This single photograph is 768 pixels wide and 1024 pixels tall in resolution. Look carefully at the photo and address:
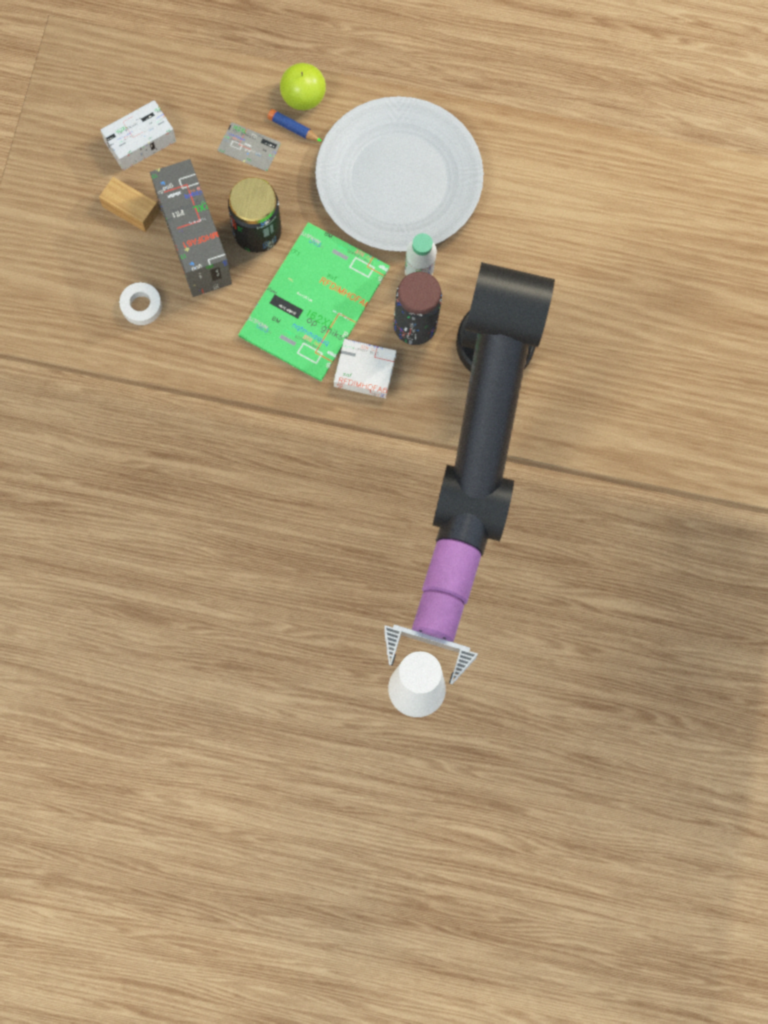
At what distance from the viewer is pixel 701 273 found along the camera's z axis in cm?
217.0

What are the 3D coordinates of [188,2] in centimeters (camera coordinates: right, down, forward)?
(-42.1, -109.8, 302.6)

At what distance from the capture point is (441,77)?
3002mm

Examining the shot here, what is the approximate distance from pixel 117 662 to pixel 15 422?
20.83 inches

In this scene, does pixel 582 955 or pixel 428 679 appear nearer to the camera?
pixel 428 679

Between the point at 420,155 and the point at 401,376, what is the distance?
0.363 metres

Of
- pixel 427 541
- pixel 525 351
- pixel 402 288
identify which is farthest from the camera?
pixel 427 541

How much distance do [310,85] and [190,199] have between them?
0.274 meters

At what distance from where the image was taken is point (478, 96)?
299.4 centimetres

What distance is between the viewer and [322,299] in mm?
2135

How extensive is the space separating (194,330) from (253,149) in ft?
1.020

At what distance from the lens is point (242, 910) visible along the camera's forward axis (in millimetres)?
2612

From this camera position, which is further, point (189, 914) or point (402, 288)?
point (189, 914)

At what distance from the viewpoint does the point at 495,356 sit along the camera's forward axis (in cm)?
184.2

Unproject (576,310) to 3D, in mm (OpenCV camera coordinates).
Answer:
(295, -309, 2151)

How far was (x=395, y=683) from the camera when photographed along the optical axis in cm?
189.8

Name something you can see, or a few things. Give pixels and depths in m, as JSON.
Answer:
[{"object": "bottle", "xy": [420, 255], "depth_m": 2.067}, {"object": "plate", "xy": [399, 172], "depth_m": 2.190}]

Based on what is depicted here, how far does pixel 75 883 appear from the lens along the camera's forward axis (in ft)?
8.578
